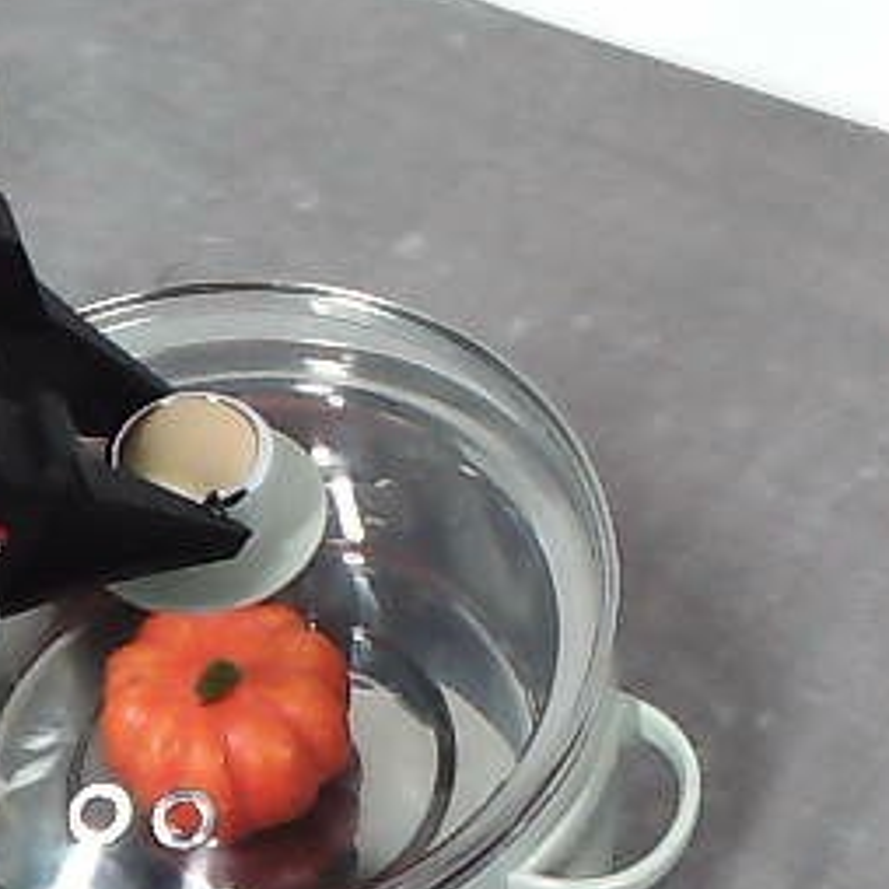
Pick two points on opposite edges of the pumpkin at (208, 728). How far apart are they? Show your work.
Actual size ≈ 7.9 cm
Opposite edges: (96, 741), (346, 713)
Size in the image = √((346 - 96)² + (741 - 713)²) = 252 px
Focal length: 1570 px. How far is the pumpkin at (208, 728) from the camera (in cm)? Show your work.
Distance = focal length × actual size / size in the image = 1570 × 7.9 / 252 = 49.2 cm
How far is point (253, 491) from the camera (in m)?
0.431
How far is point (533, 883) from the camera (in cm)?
43.2
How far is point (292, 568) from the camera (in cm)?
45.1
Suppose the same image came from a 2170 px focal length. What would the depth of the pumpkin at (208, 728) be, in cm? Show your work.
Distance = focal length × actual size / size in the image = 2170 × 7.9 / 252 = 68.0 cm
